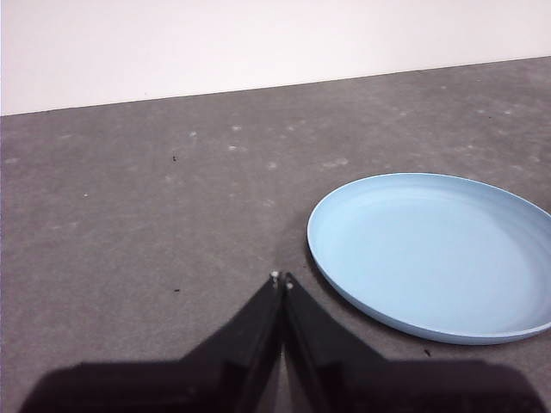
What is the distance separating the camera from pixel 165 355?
246 mm

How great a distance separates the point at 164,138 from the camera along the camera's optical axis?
0.56 m

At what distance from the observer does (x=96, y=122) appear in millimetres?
628

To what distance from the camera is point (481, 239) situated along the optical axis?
0.33 metres

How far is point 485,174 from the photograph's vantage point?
0.44 metres

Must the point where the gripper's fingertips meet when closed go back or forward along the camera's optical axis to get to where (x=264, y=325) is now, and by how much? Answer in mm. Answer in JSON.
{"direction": "back", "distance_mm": 30}

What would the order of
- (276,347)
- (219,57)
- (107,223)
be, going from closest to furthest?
1. (276,347)
2. (107,223)
3. (219,57)

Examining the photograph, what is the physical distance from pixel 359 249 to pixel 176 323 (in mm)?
154

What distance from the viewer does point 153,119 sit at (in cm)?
63.2

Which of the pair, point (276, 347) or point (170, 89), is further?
point (170, 89)

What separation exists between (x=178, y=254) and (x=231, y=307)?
81 millimetres

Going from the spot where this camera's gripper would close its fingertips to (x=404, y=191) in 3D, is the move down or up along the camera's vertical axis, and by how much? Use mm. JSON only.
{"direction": "up", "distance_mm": 45}

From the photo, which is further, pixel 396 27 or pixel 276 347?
pixel 396 27

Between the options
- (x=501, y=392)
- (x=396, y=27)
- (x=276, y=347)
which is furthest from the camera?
(x=396, y=27)

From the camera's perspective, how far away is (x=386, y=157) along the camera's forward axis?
0.49 meters

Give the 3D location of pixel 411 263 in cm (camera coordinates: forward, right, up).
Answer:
(30.8, 10.1, -4.5)

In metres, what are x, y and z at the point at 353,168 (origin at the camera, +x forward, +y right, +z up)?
(0.464, 0.085, 0.046)

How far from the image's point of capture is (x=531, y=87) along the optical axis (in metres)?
0.71

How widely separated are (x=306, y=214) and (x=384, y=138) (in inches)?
8.69

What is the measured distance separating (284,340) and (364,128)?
1.628 ft

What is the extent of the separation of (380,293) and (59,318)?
22.6cm

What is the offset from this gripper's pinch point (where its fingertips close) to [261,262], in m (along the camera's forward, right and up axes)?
(0.197, -0.018, -0.016)

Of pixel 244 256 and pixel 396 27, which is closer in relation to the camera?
pixel 244 256

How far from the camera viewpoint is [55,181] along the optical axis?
454mm

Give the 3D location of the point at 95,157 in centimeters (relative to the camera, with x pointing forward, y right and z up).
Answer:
(50.9, -24.1, 6.4)

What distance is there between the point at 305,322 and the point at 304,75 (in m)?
0.74

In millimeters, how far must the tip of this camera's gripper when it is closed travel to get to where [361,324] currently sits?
156
